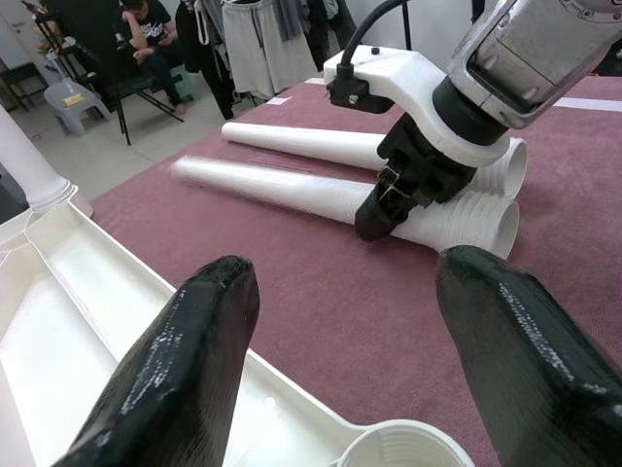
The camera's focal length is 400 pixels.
Please tell me the depth of point column 286, row 114 as seen from the camera.
0.630 m.

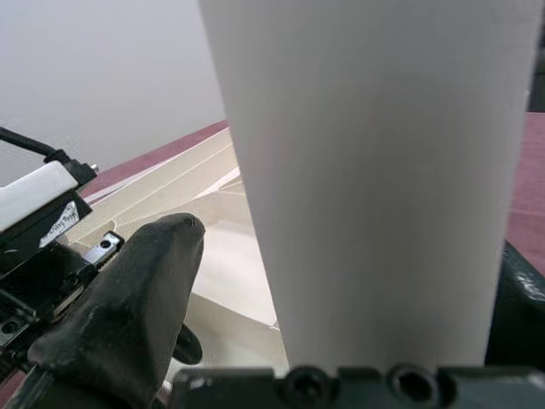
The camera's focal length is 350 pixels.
Please tell me the depth of the leg near column 375, row 171 as seen from the camera.
0.051 m.

